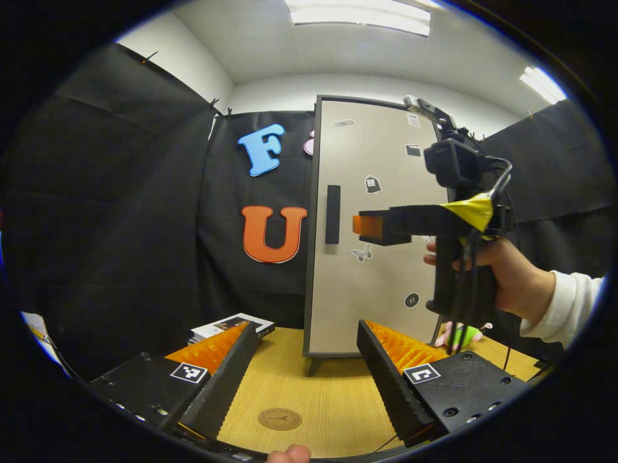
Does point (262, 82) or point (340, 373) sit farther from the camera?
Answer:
point (262, 82)
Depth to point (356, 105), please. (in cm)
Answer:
46.8
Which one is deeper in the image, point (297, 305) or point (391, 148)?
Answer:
point (297, 305)
